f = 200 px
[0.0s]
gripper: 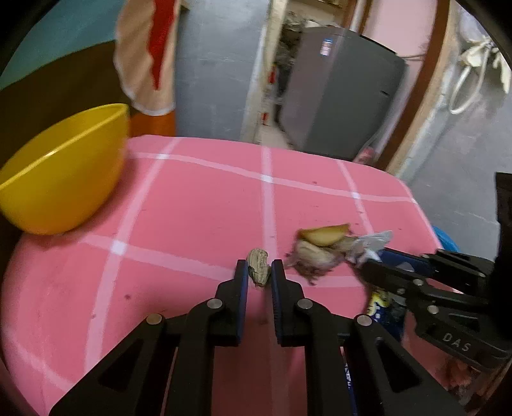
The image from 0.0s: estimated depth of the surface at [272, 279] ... 0.107 meters
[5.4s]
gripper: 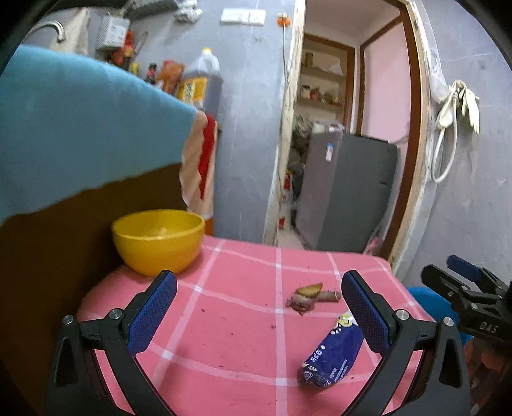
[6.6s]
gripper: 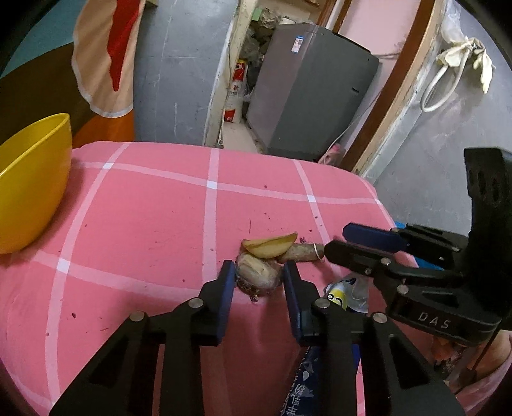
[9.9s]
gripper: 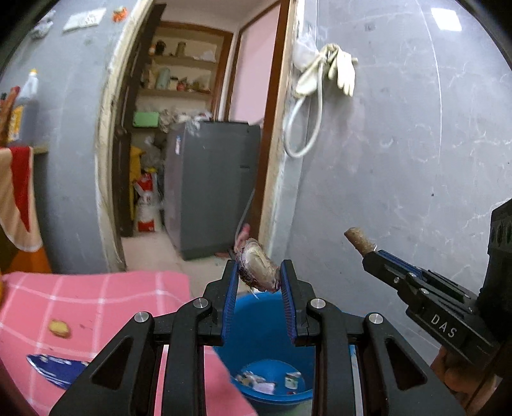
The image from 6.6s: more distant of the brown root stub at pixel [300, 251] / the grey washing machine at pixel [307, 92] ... the grey washing machine
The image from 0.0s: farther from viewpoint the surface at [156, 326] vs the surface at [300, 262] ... the surface at [300, 262]
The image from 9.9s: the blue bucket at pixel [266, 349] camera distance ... 0.462 meters
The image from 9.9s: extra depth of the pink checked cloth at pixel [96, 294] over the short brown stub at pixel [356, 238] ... 0.062 meters
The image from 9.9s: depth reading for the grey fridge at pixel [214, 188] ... 1.128 meters
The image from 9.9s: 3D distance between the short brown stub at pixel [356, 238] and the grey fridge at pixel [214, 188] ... 1.042 meters
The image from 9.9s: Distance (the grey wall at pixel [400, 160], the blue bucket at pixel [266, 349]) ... 0.708 meters
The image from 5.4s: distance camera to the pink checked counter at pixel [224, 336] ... 0.172 meters
